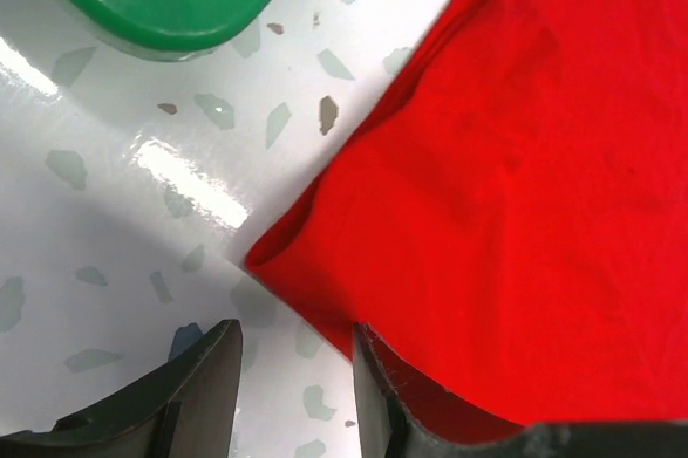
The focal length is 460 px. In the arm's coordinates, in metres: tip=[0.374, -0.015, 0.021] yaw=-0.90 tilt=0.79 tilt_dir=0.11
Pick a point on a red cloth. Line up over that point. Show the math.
Red cloth: at (498, 220)
Where the gripper would land: (278, 319)
Offset right in the picture ≈ 0.106 m
Offset up in the picture ≈ 0.029 m
Picture right, in the arm's axes = (cos(yaw), sin(yaw)) = (cos(-0.90), sin(-0.90)) = (0.622, -0.783)
Picture up, in the arm's axes = (-sin(yaw), cos(yaw)) = (0.783, 0.622)
Move = offset right × picture right + offset up × picture up = 0.106 × (0.622, -0.783) + 0.029 × (0.783, 0.622) = (0.089, -0.065) m
Goal = tip + move = (0.374, -0.015) + (0.089, -0.065) = (0.463, -0.080) m
Length of the move = √(0.089² + (-0.065)²) = 0.110 m
Lined up already (within 0.02 m)? 0.110 ≥ 0.02, so no
